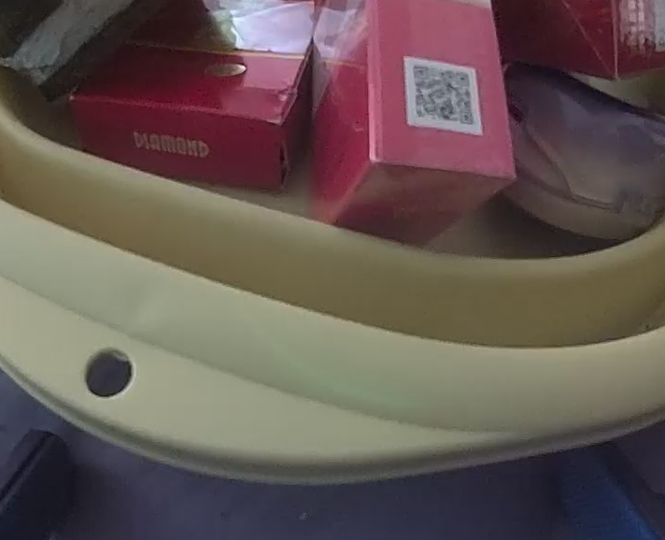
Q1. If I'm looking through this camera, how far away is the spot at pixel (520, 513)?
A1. About 10.8 cm

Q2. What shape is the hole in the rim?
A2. Round

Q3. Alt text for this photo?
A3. Red boxes and other packaged items sit inside a pale yellow plastic basin.

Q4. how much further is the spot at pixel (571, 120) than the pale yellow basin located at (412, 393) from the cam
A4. About 3.4 cm

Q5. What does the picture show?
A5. It shows a close view of a yellow basin holding several red boxes, one with a QR code, along with a clear plastic-looking package.

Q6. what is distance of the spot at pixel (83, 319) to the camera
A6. About 7.4 cm

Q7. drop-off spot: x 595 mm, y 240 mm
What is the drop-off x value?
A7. 595 mm

